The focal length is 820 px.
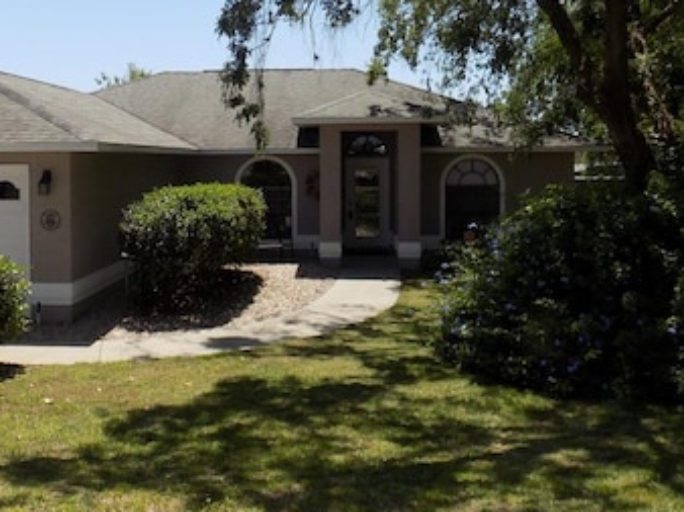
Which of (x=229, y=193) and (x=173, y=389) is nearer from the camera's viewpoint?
(x=173, y=389)

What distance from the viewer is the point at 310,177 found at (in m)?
20.1

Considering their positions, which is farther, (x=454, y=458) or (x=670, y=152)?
(x=670, y=152)

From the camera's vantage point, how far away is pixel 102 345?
443 inches

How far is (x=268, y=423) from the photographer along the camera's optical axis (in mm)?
7497

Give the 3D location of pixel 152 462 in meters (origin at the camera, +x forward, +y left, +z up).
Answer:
(6.33, 1.46, -1.58)

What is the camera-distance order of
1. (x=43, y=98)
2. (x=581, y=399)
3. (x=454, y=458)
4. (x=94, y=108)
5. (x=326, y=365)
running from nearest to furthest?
(x=454, y=458)
(x=581, y=399)
(x=326, y=365)
(x=43, y=98)
(x=94, y=108)

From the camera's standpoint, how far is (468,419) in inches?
307

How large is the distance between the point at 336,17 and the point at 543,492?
6.69 meters

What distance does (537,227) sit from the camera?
32.6 feet

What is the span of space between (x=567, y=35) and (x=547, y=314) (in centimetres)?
371

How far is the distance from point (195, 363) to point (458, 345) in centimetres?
319

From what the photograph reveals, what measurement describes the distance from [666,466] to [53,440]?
4.78 metres

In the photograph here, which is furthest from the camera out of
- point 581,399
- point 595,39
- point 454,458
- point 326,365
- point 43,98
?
point 43,98

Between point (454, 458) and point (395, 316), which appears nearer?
point (454, 458)

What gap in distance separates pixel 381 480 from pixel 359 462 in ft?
1.46

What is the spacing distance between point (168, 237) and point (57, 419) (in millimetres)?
5454

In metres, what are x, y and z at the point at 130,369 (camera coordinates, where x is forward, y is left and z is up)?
(9.88, 2.57, -1.37)

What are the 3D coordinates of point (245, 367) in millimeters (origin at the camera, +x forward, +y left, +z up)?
(9917, 1170, -1324)

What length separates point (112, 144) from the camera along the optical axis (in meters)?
12.1

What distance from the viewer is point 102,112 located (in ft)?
58.2

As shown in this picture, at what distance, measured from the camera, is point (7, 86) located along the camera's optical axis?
1437 centimetres

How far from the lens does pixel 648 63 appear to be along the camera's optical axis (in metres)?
12.1
